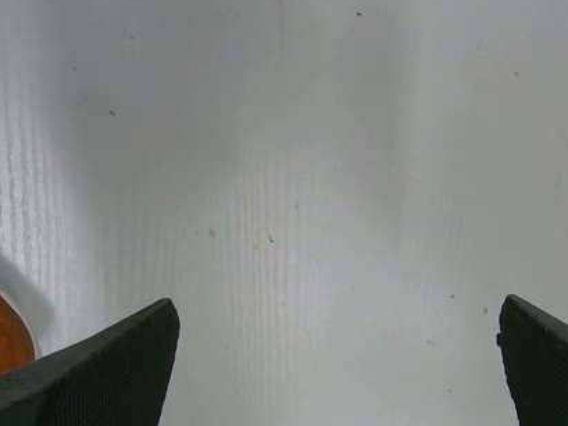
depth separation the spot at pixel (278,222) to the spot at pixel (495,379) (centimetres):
7.1
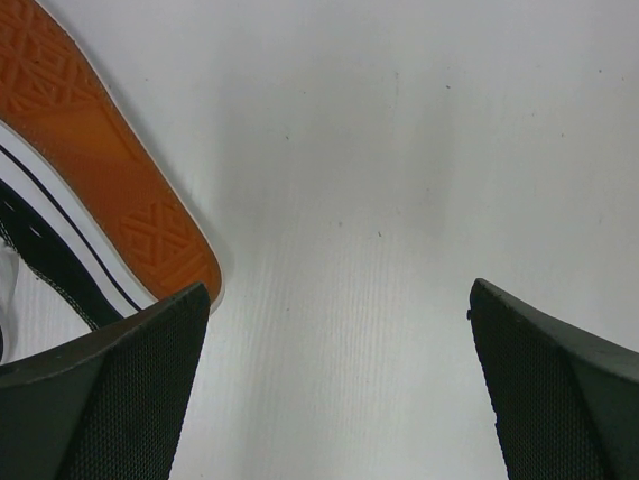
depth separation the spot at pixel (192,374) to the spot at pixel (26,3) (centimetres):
9.6
